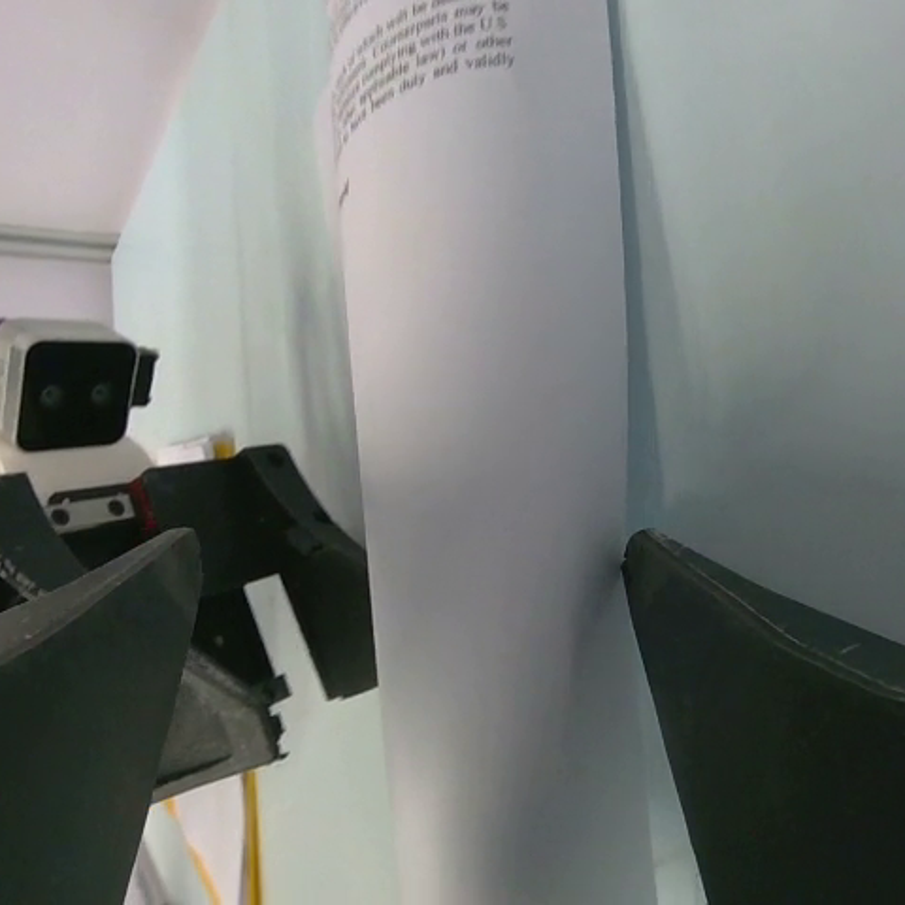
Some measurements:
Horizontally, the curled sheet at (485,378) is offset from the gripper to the right.
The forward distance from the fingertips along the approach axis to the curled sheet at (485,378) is 1.7 cm.
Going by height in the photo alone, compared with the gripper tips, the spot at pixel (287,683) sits lower.
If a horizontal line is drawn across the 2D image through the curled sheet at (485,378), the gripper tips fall below it.
